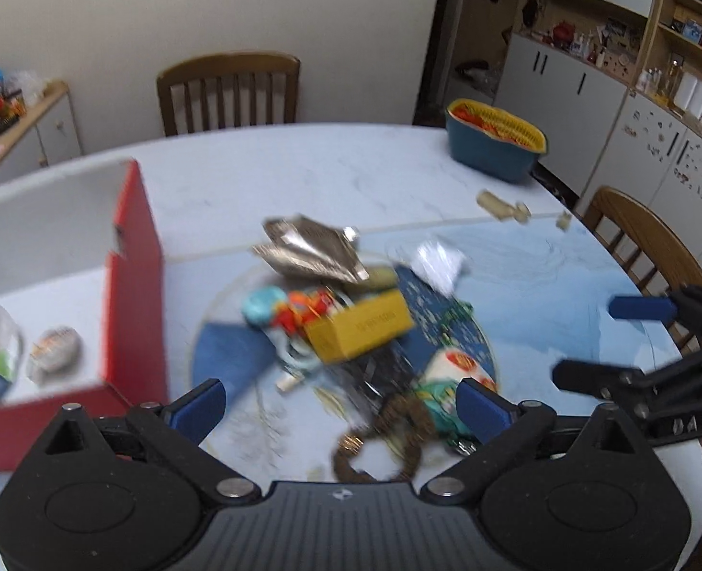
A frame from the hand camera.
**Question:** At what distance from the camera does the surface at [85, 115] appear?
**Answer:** About 850 mm.

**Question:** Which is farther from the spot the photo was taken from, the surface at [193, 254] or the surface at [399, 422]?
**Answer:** The surface at [193, 254].

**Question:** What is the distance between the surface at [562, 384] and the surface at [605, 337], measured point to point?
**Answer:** About 232 mm.

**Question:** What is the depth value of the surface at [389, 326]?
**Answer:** About 254 mm.

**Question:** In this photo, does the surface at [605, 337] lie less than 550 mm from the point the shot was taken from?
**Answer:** Yes.

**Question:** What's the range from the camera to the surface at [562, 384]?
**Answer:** About 162 mm.

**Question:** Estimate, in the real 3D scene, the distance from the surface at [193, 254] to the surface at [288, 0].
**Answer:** About 1030 mm.

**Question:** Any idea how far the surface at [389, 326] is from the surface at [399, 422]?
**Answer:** About 68 mm.

